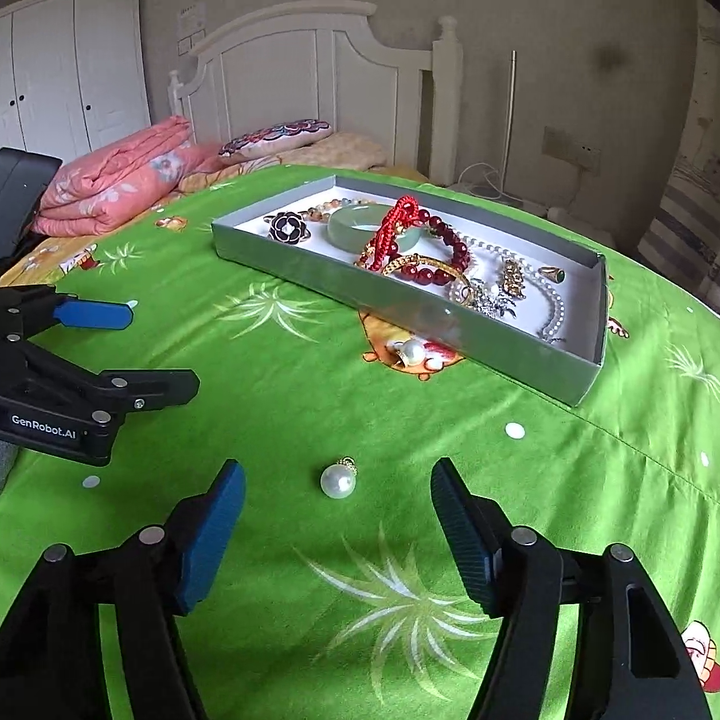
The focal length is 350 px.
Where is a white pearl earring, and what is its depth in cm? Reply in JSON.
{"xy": [339, 483], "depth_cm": 13.1}
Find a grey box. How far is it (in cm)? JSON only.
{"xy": [394, 298], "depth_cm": 19.4}
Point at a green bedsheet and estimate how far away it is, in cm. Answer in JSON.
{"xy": [279, 602], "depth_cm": 10.7}
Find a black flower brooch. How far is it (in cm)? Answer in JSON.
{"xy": [288, 227], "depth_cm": 26.6}
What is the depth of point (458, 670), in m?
0.085
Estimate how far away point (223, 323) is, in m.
0.216
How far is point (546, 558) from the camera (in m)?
0.062
